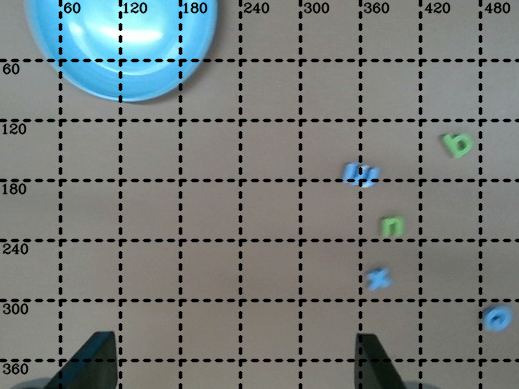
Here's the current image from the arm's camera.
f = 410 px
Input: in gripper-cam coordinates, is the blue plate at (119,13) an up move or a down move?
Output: up
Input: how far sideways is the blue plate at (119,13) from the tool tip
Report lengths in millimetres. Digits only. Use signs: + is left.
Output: 145
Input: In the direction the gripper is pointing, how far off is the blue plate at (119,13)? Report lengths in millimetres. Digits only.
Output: 301
